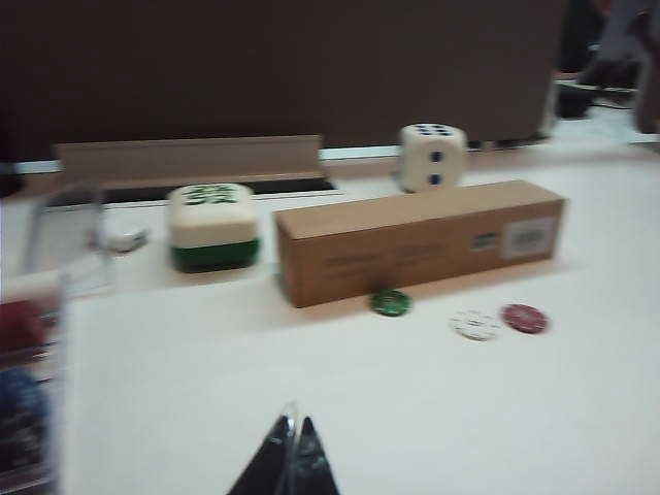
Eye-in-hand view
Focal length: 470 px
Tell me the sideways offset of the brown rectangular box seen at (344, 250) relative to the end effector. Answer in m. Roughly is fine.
Right: 0.01 m
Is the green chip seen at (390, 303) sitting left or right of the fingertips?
Right
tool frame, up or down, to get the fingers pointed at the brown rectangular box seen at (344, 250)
Down
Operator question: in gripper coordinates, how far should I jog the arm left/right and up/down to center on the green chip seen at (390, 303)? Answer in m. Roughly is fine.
Right: 0.05 m, down: 0.16 m
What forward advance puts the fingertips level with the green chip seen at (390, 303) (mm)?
275 mm
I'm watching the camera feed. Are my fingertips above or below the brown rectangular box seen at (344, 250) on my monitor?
Below
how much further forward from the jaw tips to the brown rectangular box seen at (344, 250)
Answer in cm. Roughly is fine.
28 cm
